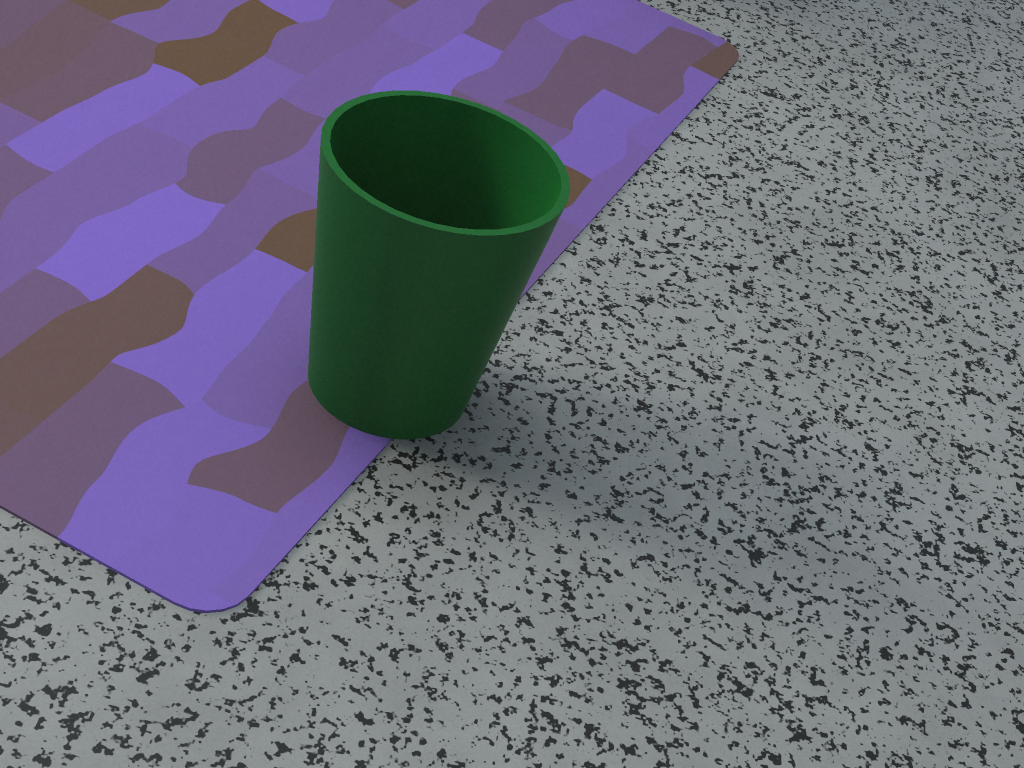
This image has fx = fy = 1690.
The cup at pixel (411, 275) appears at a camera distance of 522mm.
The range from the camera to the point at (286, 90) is 734mm.
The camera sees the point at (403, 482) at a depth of 563mm.
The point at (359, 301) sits 538mm from the camera.
